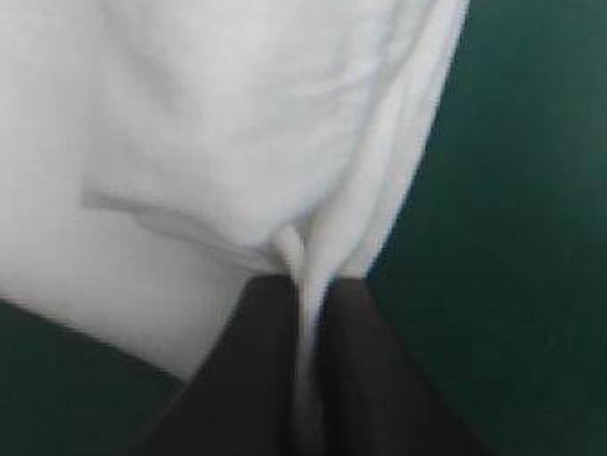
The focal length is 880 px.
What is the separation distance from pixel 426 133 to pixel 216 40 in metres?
0.03

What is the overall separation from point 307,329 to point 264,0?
4.2cm

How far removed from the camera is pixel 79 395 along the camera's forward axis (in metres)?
0.15

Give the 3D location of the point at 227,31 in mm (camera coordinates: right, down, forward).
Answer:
(-10, -26, 116)

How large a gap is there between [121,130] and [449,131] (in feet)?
0.16

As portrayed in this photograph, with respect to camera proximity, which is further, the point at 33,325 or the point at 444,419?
the point at 33,325

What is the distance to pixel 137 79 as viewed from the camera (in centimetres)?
12.5

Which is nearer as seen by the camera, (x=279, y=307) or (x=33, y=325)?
(x=279, y=307)

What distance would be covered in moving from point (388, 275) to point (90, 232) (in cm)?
4.6

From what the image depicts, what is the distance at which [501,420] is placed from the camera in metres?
0.14

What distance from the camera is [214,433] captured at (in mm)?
84

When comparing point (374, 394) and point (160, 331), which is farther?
point (160, 331)

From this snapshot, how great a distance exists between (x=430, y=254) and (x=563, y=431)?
0.03 m

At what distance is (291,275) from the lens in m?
0.12

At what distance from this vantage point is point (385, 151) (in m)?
0.12

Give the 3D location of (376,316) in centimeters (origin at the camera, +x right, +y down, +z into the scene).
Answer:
(0.9, 1.0, 10.8)

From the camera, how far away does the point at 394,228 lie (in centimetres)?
13.2

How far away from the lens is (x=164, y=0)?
0.12 meters

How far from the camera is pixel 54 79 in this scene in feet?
0.44

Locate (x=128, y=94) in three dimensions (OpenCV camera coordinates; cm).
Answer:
(-2.5, -1.9, 12.6)

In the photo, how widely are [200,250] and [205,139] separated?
21 mm
